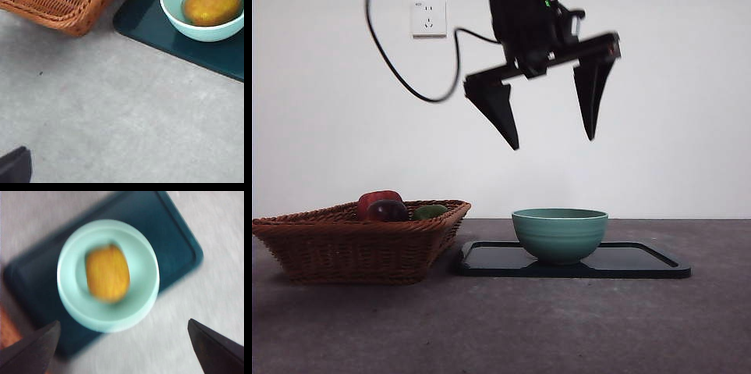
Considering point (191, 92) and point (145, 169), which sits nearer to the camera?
point (145, 169)

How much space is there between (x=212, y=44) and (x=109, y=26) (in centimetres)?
14.7

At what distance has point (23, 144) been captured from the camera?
48.8cm

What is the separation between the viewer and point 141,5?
1.819 ft

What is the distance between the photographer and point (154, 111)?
46.8cm

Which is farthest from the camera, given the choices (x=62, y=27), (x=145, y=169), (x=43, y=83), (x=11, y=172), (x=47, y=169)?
(x=43, y=83)

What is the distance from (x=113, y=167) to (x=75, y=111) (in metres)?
0.088

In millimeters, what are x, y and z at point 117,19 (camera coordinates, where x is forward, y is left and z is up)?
(551, 6, 99)

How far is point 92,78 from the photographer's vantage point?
513 mm

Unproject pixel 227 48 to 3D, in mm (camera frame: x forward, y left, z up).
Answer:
(484, -130, 53)

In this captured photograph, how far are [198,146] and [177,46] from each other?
0.136m

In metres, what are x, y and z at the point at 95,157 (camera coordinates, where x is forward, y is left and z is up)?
(0.458, 0.028, -0.072)

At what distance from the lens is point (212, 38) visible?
0.462m

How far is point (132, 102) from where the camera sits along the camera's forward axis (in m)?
0.482

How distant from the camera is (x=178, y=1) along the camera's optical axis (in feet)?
1.649

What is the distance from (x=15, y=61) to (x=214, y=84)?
0.266 metres

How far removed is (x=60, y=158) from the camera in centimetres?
46.8

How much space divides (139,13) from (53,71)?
13.8cm

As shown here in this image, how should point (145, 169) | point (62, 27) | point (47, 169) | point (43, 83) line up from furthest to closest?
1. point (43, 83)
2. point (62, 27)
3. point (47, 169)
4. point (145, 169)

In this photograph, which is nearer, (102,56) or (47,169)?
(47,169)

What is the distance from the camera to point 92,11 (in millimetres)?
525

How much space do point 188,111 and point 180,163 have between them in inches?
2.42

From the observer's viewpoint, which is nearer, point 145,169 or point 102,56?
point 145,169
